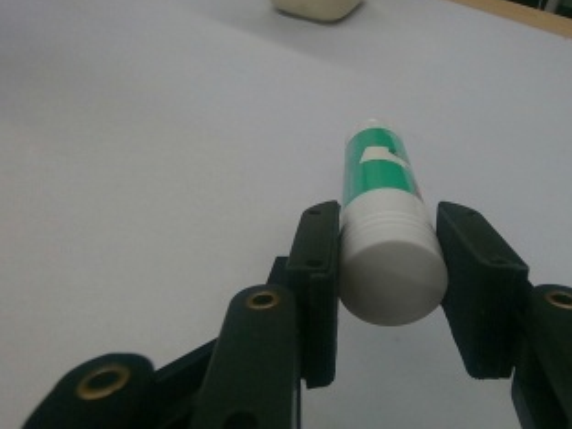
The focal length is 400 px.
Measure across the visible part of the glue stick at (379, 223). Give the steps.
Physical span ≈ 2.1 cm
Endpoints: (341, 223), (429, 223)
Span in the image = 429 - 341 = 88 px
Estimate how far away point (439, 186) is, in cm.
23.0
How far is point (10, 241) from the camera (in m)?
0.194
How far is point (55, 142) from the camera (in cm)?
24.4
